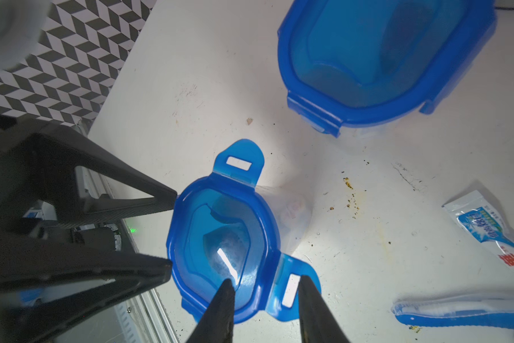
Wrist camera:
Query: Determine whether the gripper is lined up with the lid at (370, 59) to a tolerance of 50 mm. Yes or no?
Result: no
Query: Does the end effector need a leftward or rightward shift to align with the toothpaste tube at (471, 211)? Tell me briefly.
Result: Confirmed: right.
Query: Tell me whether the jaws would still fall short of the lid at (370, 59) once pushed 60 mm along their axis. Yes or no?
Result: no
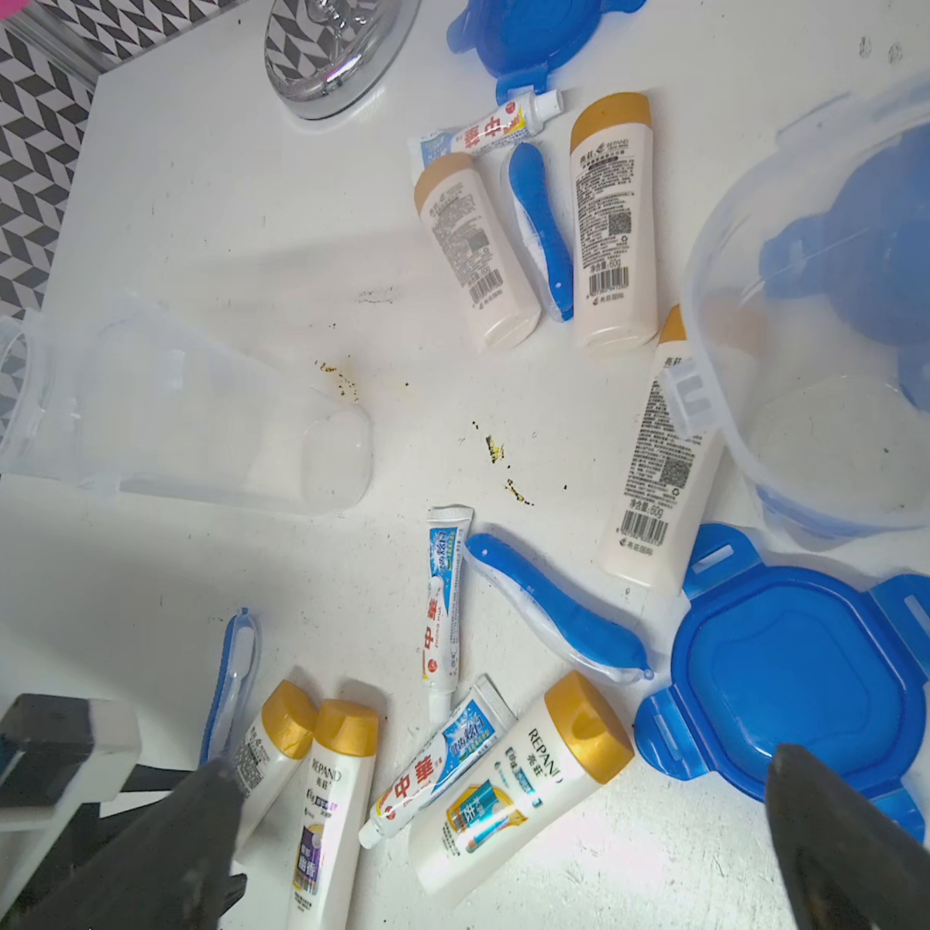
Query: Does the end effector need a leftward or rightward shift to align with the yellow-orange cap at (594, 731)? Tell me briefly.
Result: Confirmed: right.
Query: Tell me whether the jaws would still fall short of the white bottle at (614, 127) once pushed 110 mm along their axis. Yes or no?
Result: yes
